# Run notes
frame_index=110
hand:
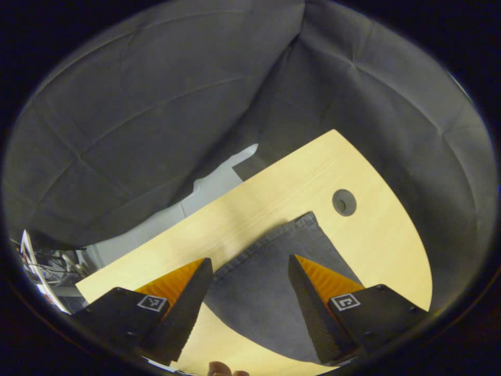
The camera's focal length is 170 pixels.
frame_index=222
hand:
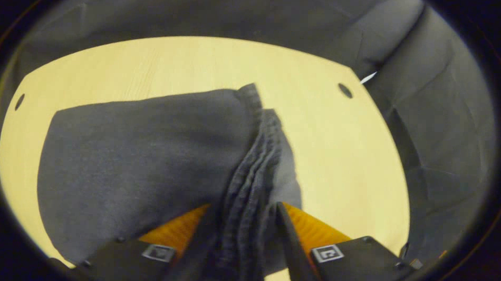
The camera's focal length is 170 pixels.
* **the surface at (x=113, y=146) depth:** 15.0 cm.
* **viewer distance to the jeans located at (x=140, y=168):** 15.0 cm.
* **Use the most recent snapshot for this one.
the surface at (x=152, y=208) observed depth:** 13.4 cm.
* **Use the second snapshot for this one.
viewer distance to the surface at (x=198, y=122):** 20.8 cm.
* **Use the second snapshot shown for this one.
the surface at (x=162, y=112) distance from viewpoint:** 20.0 cm.
